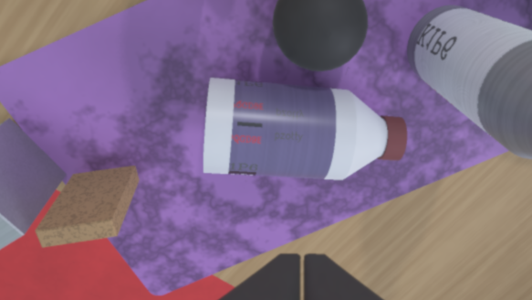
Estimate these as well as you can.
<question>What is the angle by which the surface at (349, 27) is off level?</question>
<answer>26°</answer>
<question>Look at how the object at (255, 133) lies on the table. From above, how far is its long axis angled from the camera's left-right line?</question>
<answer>6°</answer>
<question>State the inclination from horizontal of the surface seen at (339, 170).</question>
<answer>25°</answer>
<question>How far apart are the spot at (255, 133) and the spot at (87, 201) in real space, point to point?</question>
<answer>4.7 in</answer>
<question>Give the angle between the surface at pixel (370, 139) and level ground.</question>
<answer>39°</answer>
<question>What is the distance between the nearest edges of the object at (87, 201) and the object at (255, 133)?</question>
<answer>2.1 in</answer>
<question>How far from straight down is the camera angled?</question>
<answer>27°</answer>
